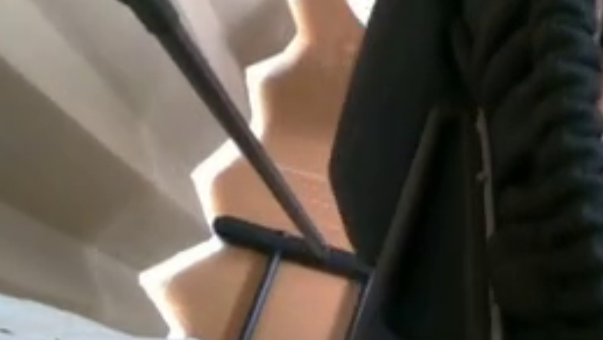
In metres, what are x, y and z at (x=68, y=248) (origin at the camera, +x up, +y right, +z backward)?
(-0.105, -0.306, -1.137)

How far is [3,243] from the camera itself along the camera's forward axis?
98.8 cm

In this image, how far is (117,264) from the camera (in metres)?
1.279

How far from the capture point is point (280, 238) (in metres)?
1.354

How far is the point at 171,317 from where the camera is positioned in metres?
1.370

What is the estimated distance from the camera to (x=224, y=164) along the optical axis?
144.7 centimetres

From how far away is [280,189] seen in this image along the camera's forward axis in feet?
3.187

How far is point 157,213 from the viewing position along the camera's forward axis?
1216 mm

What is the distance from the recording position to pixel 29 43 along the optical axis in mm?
855

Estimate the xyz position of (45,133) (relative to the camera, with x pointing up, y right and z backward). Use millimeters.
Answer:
(41, -272, -920)

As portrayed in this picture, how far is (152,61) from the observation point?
1.127 metres
